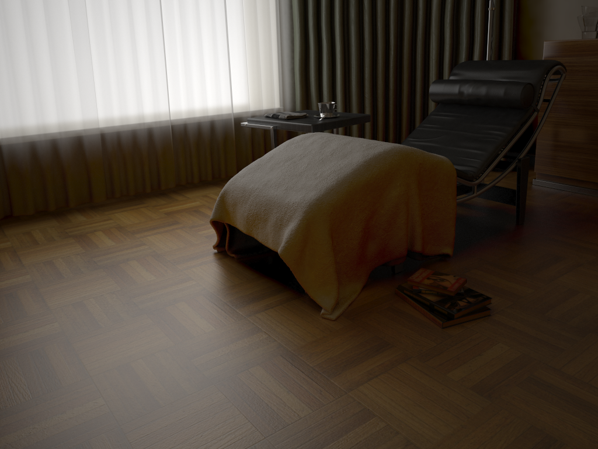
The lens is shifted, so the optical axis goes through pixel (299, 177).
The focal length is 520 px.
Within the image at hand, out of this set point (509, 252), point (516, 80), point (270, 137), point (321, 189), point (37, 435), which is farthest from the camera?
point (270, 137)

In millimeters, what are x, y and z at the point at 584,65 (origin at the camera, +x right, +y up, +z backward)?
(1629, 643, -2945)

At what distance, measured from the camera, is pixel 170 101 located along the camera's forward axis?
3.36 m

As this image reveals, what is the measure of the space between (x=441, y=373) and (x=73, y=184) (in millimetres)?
2405

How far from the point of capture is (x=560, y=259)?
216cm

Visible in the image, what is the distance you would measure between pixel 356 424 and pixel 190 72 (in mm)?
2613

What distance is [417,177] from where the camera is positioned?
205 centimetres

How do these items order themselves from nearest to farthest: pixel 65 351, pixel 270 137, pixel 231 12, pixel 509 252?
pixel 65 351 < pixel 509 252 < pixel 231 12 < pixel 270 137

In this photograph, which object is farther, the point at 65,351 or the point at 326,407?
the point at 65,351

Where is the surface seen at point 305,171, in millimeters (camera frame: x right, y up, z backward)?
(24, 25, -2012)

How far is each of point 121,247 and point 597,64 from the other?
108 inches

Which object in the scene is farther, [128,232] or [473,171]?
[128,232]

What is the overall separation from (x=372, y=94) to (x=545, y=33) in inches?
48.4

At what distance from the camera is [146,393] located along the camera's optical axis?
140 cm

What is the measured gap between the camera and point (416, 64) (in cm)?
371

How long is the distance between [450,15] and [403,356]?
270 cm

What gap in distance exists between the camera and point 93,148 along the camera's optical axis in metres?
3.06

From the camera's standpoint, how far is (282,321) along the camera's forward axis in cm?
175

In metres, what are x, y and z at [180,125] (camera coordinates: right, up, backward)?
(-0.78, 0.35, -3.39)

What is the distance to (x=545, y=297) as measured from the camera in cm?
184

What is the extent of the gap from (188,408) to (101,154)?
2132 mm

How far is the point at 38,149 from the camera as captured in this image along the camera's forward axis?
2912 mm

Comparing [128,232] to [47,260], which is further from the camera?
[128,232]
